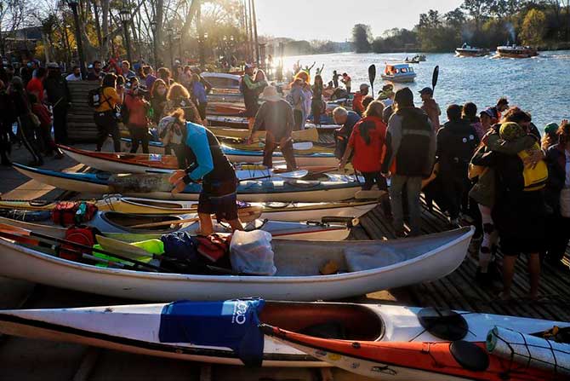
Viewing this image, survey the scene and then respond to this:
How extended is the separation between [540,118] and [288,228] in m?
22.8

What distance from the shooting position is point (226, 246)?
14.6 ft

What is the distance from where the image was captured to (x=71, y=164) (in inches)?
370

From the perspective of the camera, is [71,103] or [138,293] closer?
[138,293]

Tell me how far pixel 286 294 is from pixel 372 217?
307 cm

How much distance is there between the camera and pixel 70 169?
9.12 meters

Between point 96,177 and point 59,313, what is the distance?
421 cm

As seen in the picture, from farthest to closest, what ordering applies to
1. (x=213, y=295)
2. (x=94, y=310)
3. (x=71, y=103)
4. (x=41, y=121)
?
1. (x=71, y=103)
2. (x=41, y=121)
3. (x=213, y=295)
4. (x=94, y=310)

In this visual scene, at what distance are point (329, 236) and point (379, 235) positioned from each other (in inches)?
42.2

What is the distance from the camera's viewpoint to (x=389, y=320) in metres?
3.63

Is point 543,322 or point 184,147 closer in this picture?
point 543,322

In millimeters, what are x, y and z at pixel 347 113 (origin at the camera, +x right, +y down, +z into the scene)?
(980, -1200, 7113)

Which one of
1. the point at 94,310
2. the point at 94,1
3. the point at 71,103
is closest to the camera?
the point at 94,310

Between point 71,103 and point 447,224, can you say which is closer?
point 447,224

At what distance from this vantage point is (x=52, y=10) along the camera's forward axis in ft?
108

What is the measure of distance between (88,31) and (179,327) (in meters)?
33.8

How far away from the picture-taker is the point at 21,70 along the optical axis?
1442 cm

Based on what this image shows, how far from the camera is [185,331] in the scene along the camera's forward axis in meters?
3.37

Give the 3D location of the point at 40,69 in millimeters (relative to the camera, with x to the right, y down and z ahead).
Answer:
(-5379, -2657, 9984)

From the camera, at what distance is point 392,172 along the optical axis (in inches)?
210

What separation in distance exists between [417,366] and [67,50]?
35134mm

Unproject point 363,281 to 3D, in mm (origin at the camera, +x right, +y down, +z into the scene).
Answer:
(746, 863, 4305)

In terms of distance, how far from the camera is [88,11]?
28.9 metres
